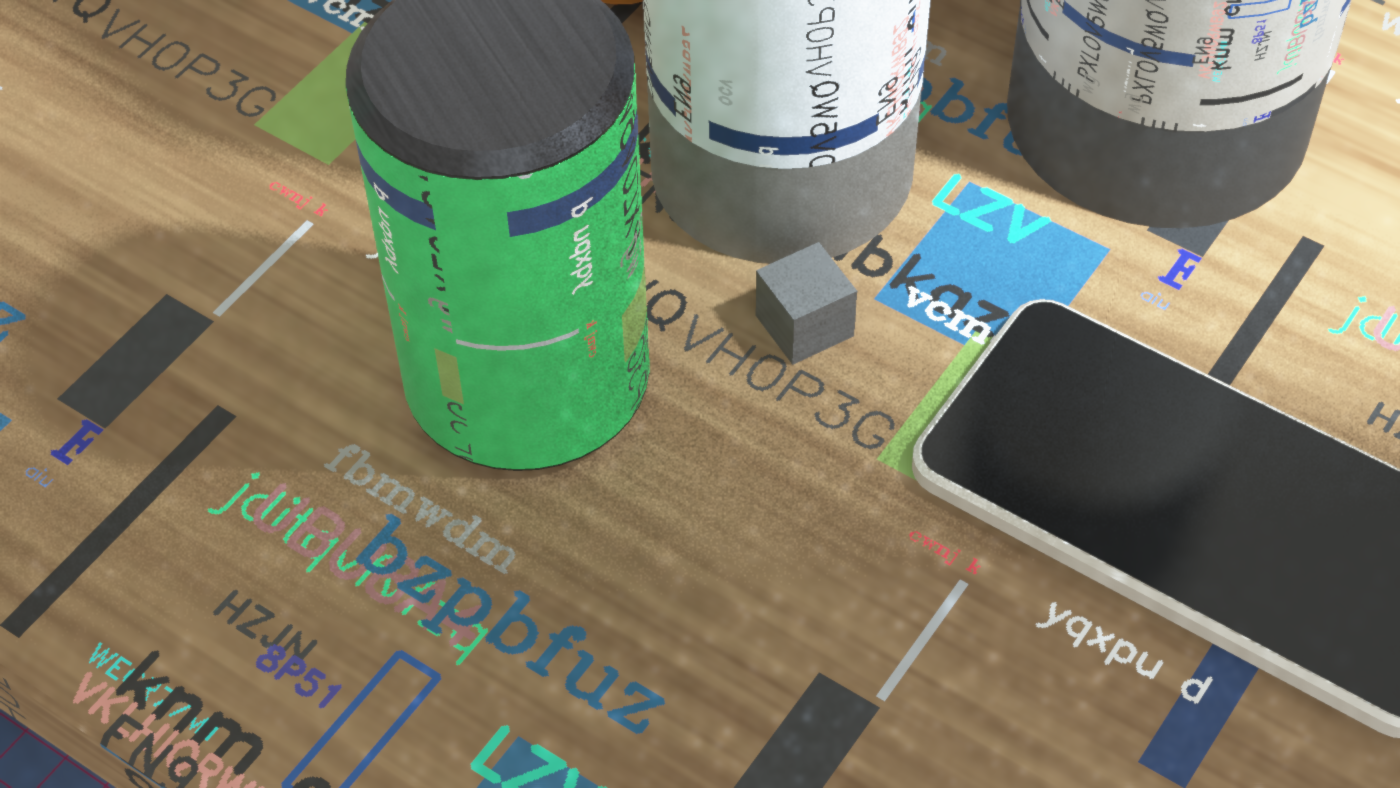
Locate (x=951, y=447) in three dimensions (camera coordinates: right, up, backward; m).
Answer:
(0.065, -0.014, -0.597)

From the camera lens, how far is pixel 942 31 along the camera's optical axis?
69.8 centimetres

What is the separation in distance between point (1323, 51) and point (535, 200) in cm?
23.0

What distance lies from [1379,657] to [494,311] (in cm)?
22.9

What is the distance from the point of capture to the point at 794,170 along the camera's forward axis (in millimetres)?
613

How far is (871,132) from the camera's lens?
0.61 metres

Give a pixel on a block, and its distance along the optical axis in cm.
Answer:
(805, 303), 61.1 cm

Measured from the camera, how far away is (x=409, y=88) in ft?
1.70

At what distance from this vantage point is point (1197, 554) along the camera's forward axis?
1.892 feet

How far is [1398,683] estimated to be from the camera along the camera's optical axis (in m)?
0.55

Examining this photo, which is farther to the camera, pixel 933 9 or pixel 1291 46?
pixel 933 9

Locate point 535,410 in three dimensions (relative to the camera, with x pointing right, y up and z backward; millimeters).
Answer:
(-41, -4, -579)

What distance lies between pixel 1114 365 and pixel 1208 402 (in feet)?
0.09

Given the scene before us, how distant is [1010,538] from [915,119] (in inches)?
4.82

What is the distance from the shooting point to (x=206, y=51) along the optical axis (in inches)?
27.43

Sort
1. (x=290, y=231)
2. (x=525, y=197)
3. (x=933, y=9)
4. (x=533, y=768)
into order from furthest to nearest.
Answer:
1. (x=933, y=9)
2. (x=290, y=231)
3. (x=533, y=768)
4. (x=525, y=197)

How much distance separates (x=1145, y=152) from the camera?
2.061 feet

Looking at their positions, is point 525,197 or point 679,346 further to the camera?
point 679,346
